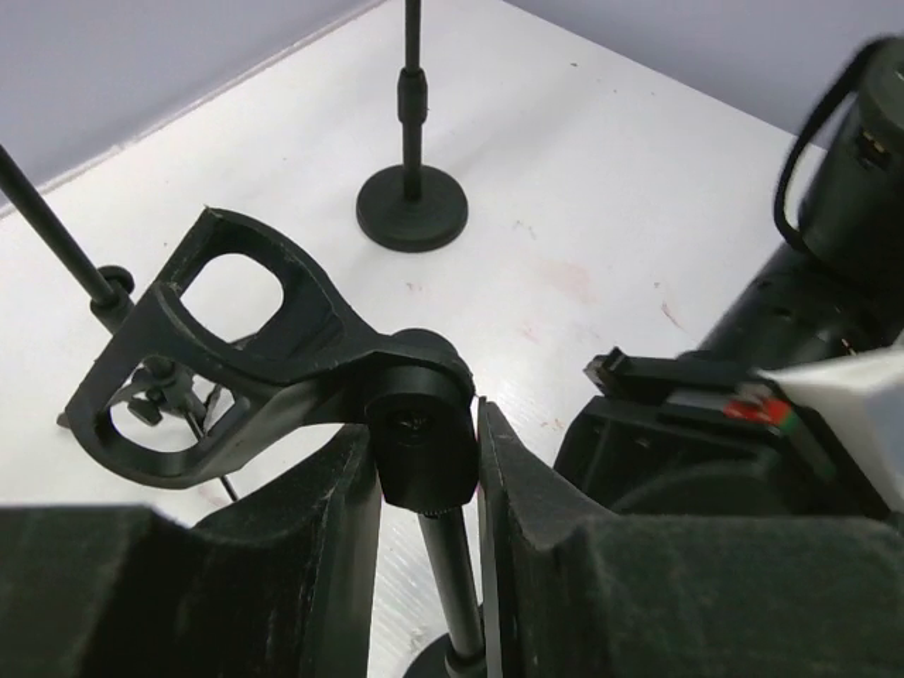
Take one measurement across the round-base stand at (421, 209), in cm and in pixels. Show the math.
Physical size ≈ 10.6 cm
Edge pixels: (358, 209), (466, 209)
Apparent size = 466 - 358 = 108 px
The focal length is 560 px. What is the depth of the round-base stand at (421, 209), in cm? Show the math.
Depth = focal length · physical size / apparent size = 560 · 10.6 / 108 = 55.0 cm
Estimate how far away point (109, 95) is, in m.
0.556
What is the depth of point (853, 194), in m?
0.172
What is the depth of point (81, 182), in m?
0.547
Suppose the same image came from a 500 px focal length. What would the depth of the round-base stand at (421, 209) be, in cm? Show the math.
Depth = focal length · physical size / apparent size = 500 · 10.6 / 108 = 49.1 cm
